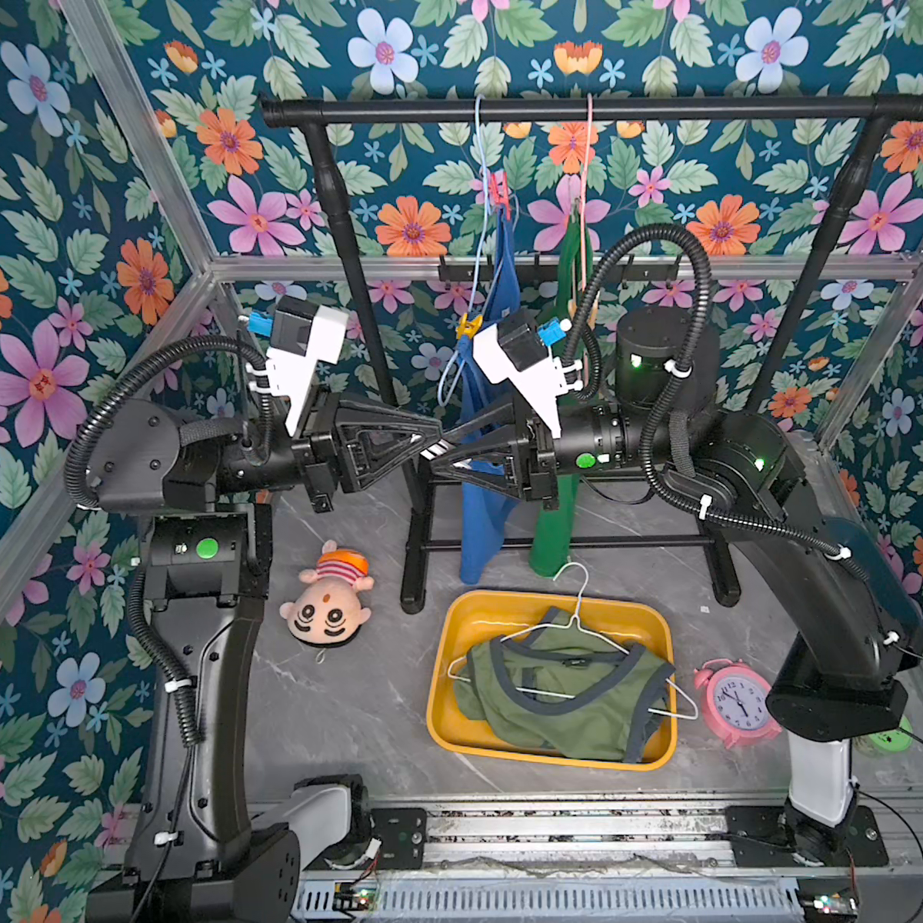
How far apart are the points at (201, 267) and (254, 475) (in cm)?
70.4
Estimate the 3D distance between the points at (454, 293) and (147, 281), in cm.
46.6
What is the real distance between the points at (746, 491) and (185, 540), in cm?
40.9
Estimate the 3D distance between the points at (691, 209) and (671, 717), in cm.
77.1
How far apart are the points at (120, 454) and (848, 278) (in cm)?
109.2
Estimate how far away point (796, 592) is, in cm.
43.9
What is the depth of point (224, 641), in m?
0.40
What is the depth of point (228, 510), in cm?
41.9
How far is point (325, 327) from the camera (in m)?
0.38
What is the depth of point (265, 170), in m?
0.84
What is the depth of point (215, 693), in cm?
39.3
